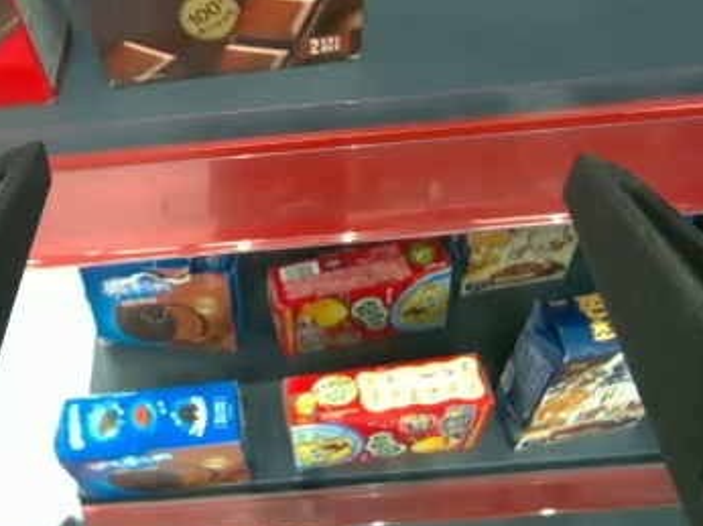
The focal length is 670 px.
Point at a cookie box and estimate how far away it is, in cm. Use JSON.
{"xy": [378, 413], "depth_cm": 46.7}
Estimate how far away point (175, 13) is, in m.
0.208
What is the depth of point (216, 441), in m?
0.448
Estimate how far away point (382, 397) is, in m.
0.473
